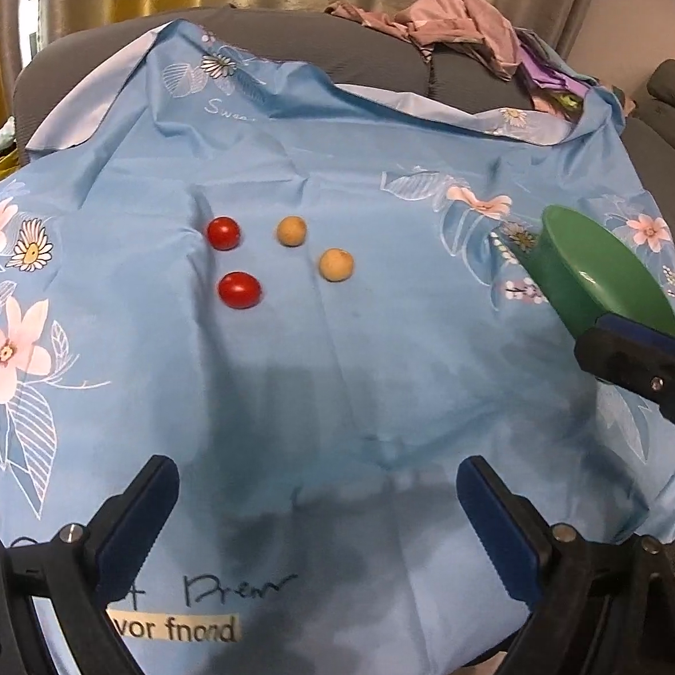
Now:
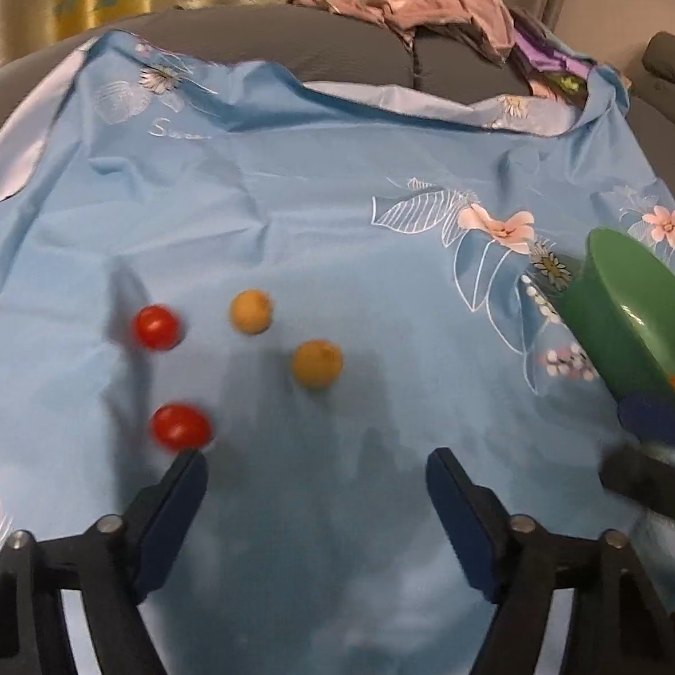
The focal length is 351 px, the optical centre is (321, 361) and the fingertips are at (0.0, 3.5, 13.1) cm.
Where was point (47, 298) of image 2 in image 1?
[131, 208]
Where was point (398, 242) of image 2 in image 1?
[400, 204]
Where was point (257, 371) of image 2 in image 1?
[293, 268]
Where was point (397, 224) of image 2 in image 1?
[400, 192]
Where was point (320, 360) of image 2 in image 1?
[340, 260]
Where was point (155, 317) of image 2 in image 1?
[224, 224]
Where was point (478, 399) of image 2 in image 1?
[451, 306]
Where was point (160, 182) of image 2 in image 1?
[217, 146]
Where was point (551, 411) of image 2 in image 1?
[506, 319]
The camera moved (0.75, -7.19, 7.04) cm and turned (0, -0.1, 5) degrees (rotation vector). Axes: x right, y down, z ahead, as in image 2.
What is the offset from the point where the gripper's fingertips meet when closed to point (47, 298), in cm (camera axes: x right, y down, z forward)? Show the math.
Match in image 1: (131, 208)
Lens distortion: too large to triangulate
Depth ≈ 16.5 cm
Right of the camera ≈ -17.0 cm
Down from the camera ≈ -3.9 cm
Offset = (right, down, depth) - fingertips = (-17.0, -3.9, 16.5) - (0.0, 3.5, 13.1) = (-17.0, -7.4, 3.4) cm
Would the fingertips close on that exact spot? no
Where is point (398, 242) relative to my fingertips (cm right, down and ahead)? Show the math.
Match in image 1: (400, 204)
Lens distortion: too large to triangulate
Depth ≈ 23.8 cm
Right of the camera ≈ 5.5 cm
Down from the camera ≈ -8.6 cm
Offset = (right, down, depth) - fingertips = (5.5, -8.6, 23.8) - (0.0, 3.5, 13.1) = (5.5, -12.1, 10.7) cm
Would the fingertips close on that exact spot? no
